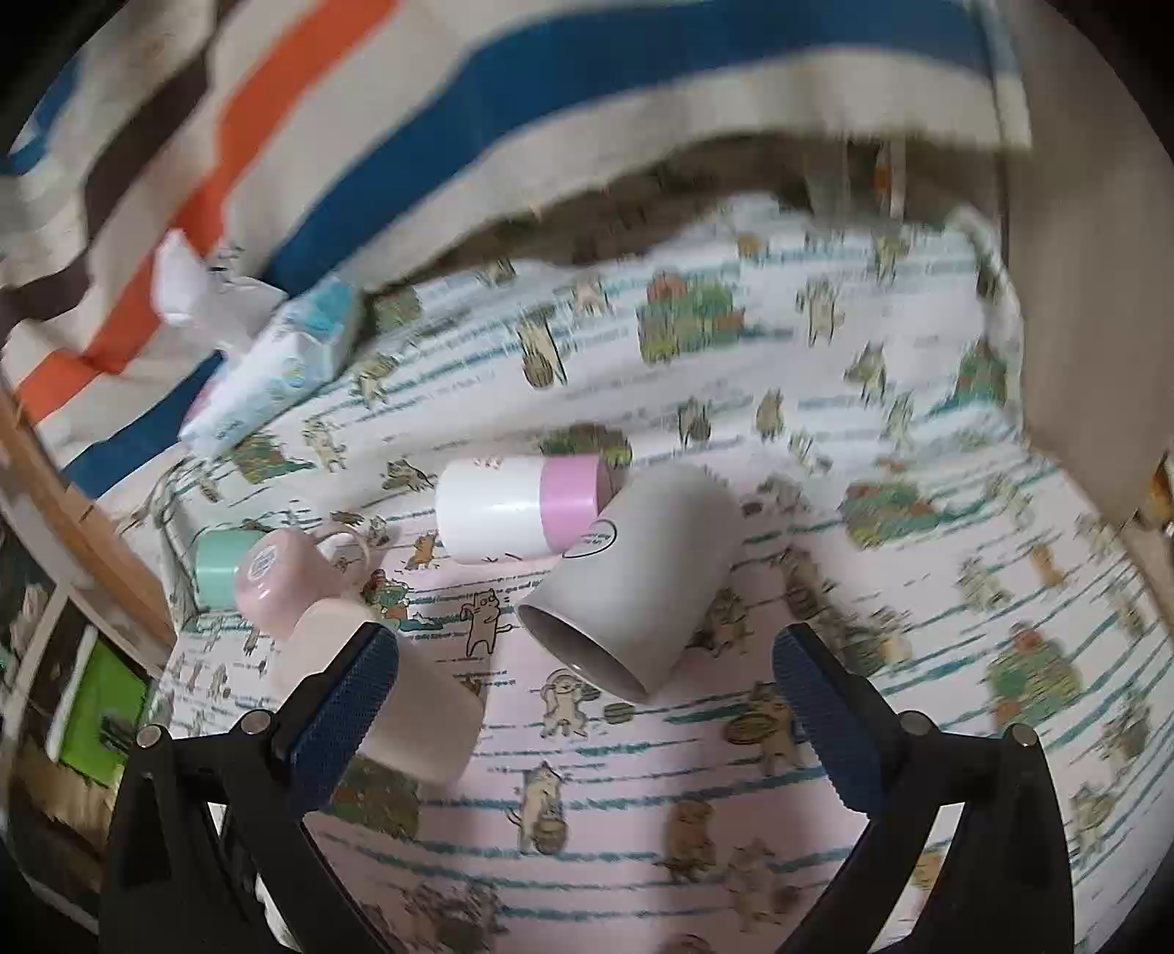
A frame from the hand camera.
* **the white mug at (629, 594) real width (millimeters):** 74
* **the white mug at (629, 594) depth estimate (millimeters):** 193
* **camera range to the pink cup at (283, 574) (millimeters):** 262
